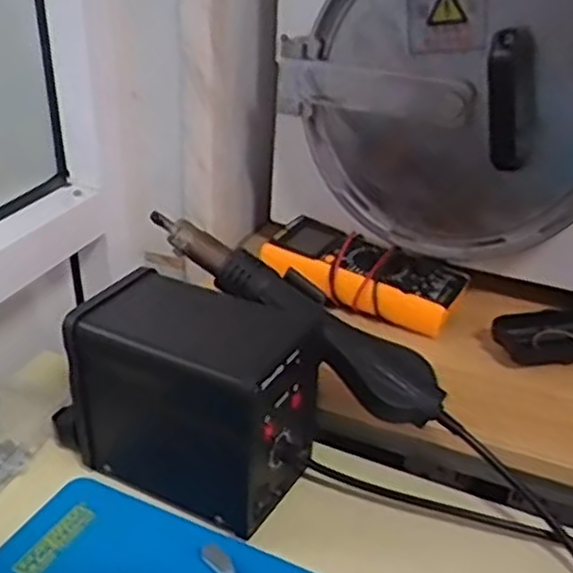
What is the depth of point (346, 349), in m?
0.549
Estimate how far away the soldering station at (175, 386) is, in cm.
56.3
